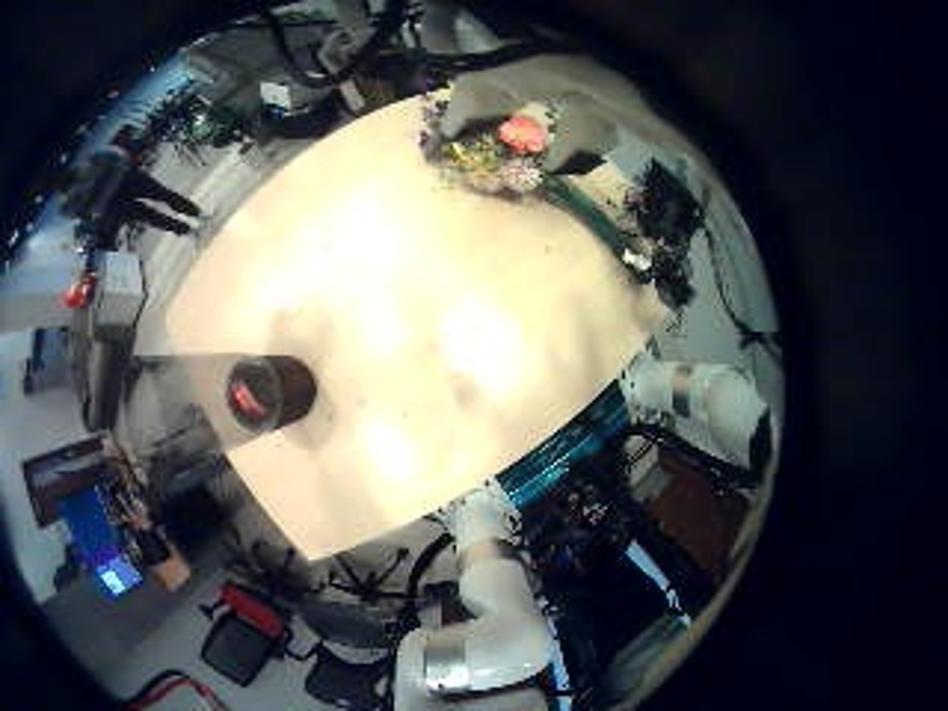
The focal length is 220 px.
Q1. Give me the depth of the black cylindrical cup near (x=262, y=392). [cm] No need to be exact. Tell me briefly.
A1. Measured from the camera, the black cylindrical cup near (x=262, y=392) is 24 centimeters away.

